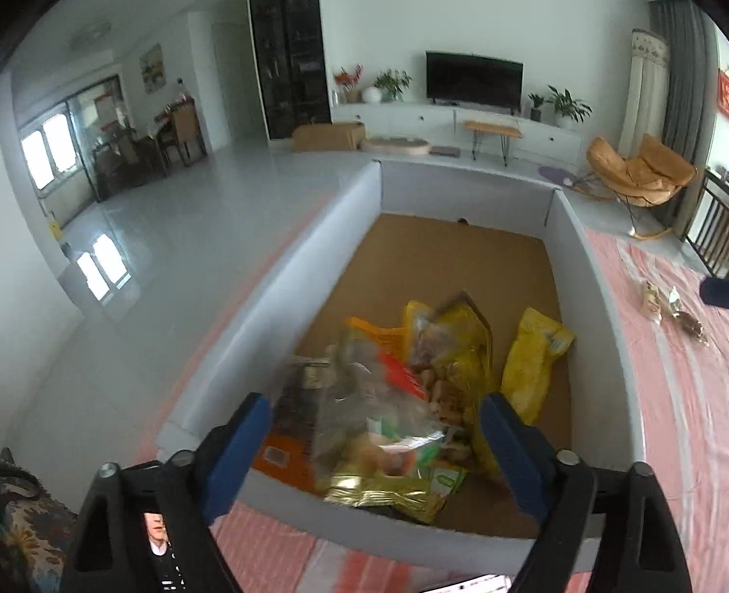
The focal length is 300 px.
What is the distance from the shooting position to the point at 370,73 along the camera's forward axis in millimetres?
2338

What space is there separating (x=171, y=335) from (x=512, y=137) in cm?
282.0

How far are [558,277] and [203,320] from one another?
1.292m

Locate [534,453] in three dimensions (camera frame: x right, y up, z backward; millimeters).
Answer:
(47, -43, -64)

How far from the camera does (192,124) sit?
2968 millimetres

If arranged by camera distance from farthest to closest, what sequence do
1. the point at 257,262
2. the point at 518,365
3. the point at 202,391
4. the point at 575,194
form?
the point at 575,194, the point at 257,262, the point at 518,365, the point at 202,391

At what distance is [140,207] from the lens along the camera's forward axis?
2368 millimetres

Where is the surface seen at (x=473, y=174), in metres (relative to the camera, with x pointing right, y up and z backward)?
(0.159, 0.183, -0.399)

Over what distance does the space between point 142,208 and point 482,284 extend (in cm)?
323.4

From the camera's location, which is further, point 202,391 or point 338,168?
point 338,168

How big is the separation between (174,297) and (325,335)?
1.374m

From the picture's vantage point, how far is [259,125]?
348.5 centimetres

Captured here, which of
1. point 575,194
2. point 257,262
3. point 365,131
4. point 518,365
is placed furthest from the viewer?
point 365,131

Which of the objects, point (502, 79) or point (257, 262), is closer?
point (257, 262)

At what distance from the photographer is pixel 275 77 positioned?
252.0 cm

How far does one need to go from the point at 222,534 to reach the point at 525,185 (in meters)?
0.537

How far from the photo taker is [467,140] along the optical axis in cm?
230.0

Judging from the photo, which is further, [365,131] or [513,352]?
[365,131]

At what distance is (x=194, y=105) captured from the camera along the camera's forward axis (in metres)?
2.869

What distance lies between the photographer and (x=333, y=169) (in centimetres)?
222.1

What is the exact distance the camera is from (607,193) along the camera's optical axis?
1529mm

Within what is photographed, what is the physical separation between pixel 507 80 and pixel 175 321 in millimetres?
3041

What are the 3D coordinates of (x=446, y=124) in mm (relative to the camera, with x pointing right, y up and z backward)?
(710, 1544, -2289)
